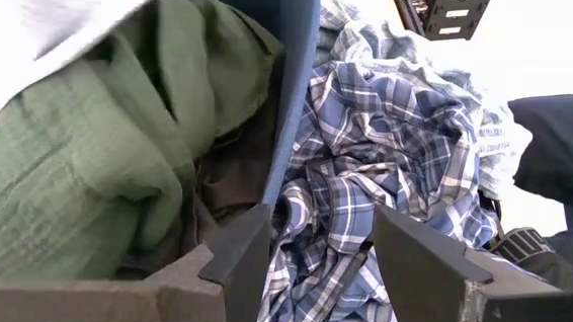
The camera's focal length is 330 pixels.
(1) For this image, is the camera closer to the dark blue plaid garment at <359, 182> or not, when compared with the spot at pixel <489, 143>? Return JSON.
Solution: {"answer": true}
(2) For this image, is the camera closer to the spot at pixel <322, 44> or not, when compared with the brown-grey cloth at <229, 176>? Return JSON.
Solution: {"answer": false}
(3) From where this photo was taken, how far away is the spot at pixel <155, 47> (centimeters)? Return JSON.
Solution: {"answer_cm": 19}
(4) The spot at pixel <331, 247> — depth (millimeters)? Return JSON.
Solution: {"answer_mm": 247}
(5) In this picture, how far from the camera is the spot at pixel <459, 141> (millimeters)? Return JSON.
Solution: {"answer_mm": 218}
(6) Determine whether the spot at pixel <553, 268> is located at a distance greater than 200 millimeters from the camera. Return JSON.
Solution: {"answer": true}
